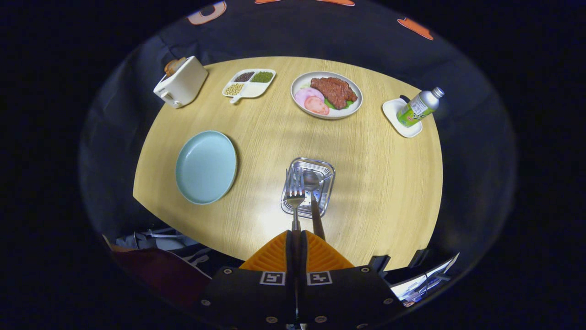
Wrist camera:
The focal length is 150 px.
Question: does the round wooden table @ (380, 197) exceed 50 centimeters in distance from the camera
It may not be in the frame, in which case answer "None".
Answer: no

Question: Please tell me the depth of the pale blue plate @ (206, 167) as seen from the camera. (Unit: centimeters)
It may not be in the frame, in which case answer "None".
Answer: 33.9 centimeters

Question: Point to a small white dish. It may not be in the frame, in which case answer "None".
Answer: (393, 111)

